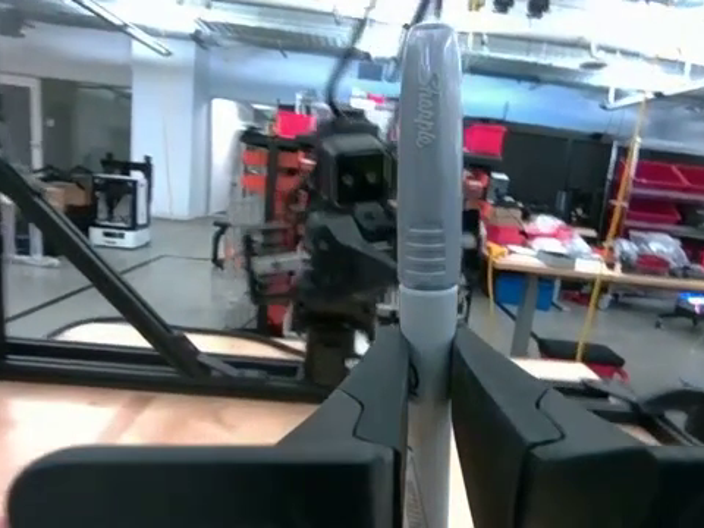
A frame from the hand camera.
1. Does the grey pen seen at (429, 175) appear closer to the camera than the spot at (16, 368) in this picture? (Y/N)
Y
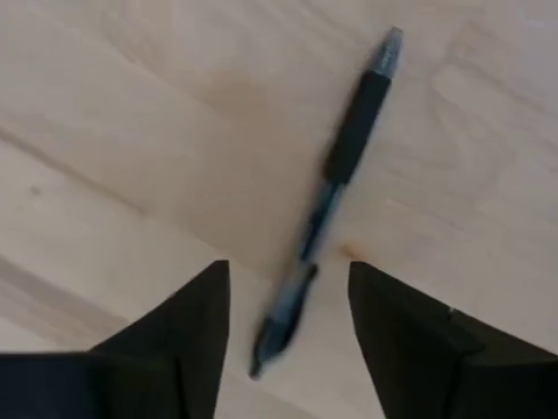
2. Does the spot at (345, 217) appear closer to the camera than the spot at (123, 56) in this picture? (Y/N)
N
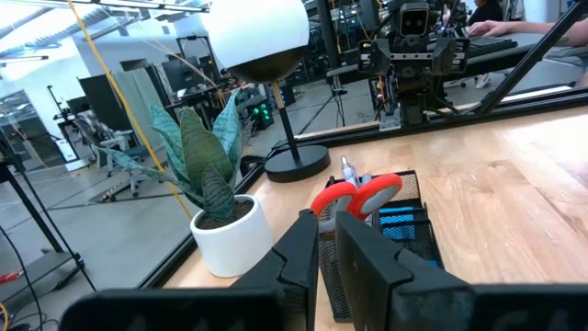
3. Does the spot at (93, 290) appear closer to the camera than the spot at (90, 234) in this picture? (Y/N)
Y
